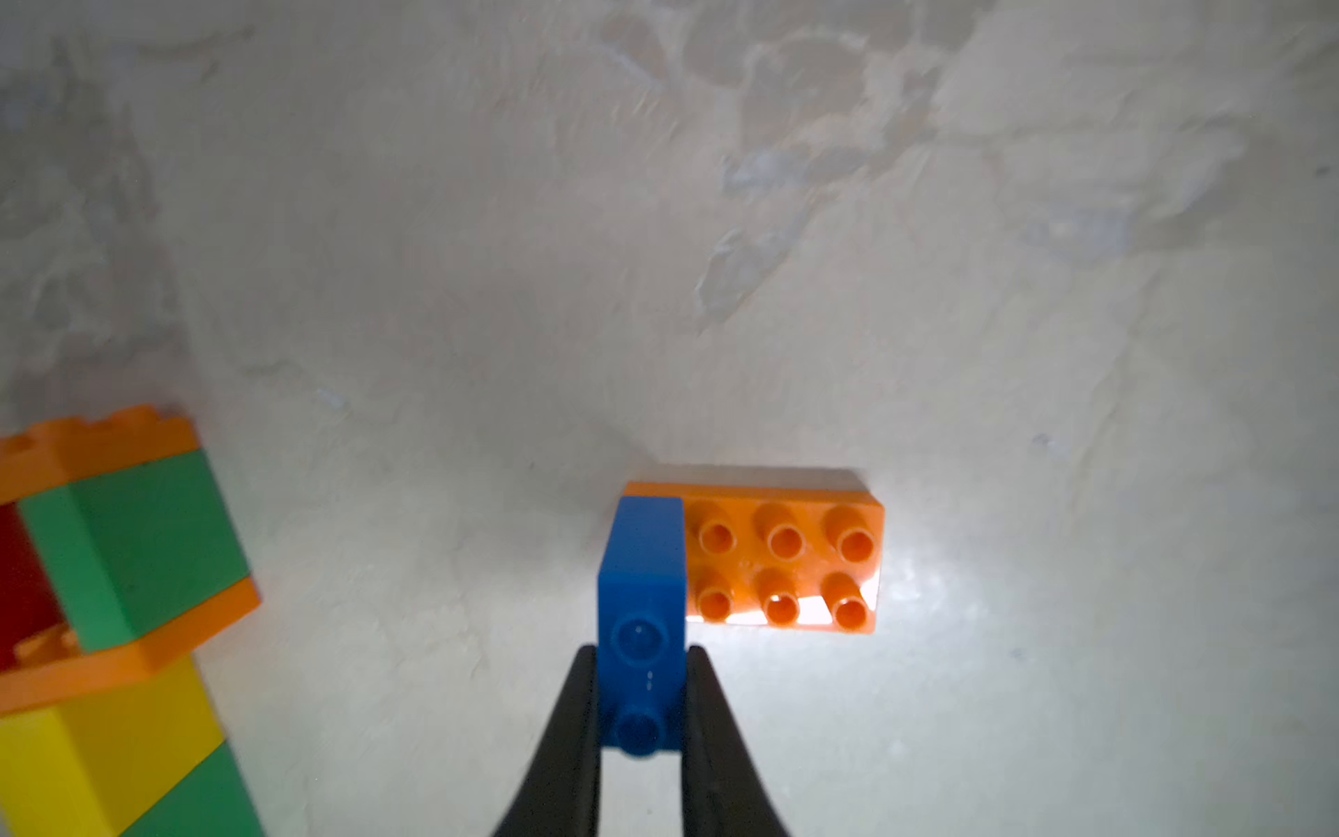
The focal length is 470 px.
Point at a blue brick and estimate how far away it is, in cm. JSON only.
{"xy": [643, 580], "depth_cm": 8.5}
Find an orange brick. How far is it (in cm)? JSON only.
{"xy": [786, 573], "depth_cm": 11.5}
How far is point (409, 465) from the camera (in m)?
0.13
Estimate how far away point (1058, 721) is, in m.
0.12
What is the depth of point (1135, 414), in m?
0.11
